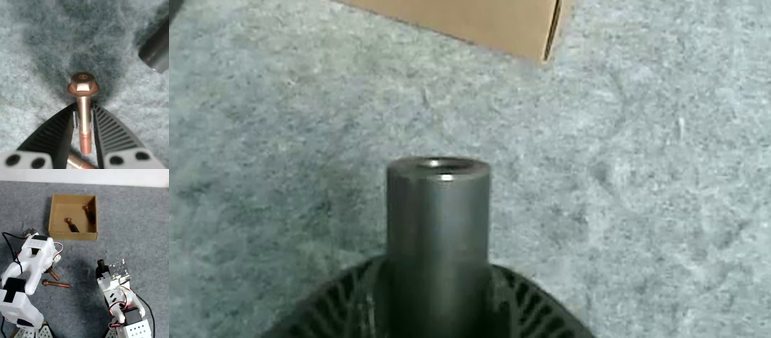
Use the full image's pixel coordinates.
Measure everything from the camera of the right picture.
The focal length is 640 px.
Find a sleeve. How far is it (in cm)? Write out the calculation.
Position in the image: (440, 226)
Edge pixels: (389, 262), (488, 264)
Span in the image = √((488 - 389)² + (264 - 262)²) = 99 px
Actual span ≈ 1.8 cm
Distance from the camera = focal length × actual span / span in the image = 640 × 1.8 / 99 = 11.6 cm
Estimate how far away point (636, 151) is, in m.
0.219
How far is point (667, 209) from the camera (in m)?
0.206
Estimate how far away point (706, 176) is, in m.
0.214
